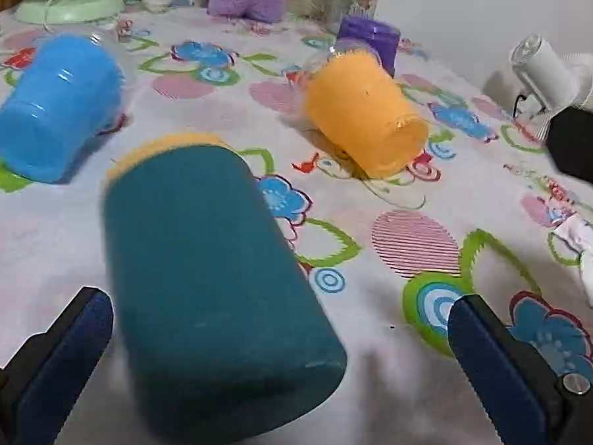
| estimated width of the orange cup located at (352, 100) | 5.7 cm |
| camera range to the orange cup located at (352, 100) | 25.2 cm |
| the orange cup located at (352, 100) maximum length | 8.7 cm |
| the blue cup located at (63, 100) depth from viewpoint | 19.1 cm |
